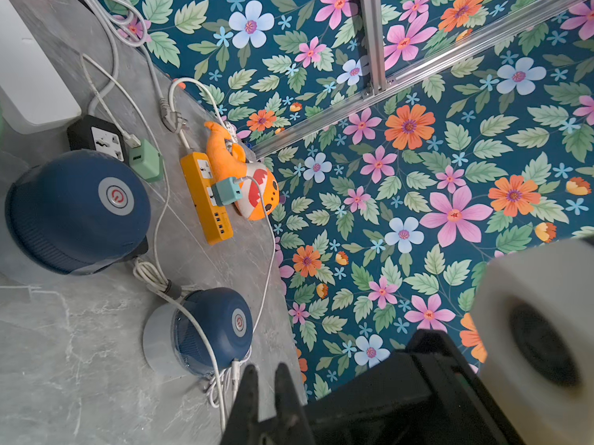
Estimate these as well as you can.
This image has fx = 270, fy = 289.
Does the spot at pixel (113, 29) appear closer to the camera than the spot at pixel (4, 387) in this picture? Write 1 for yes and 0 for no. 0
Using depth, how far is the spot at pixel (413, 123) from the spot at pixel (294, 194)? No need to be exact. 37 cm
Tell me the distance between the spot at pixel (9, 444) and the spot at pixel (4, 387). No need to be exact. 4 cm
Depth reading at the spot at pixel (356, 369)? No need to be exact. 72 cm
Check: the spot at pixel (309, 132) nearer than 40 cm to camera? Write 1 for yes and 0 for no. 0
